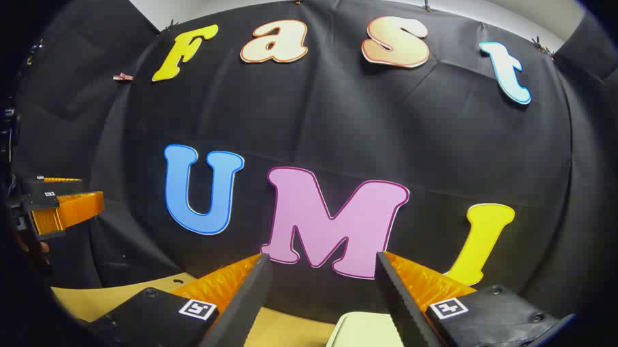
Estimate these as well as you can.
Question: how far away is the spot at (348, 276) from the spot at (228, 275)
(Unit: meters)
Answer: About 0.490 m.

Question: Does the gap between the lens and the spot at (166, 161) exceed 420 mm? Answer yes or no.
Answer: Yes.

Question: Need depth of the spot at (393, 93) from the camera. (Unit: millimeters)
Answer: Its depth is about 480 mm.

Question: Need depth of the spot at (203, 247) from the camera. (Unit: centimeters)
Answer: Its depth is about 63.5 cm.

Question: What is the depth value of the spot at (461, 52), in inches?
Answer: Approximately 16.6 in.

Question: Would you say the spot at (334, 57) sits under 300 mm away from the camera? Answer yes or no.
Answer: No.

